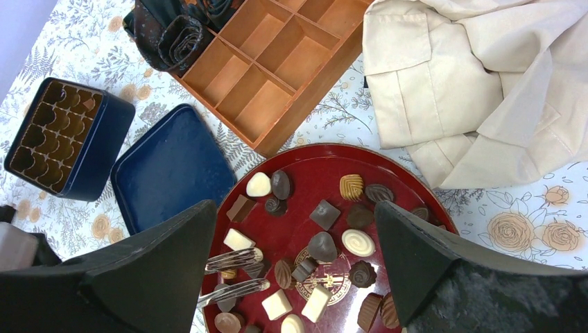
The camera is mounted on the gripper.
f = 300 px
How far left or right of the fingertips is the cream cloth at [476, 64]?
right by 7.1 inches

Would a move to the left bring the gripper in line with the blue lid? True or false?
true

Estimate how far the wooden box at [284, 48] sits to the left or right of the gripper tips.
left by 0.7 inches

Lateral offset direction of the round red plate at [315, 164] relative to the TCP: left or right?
right

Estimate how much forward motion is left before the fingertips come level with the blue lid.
8.2 inches

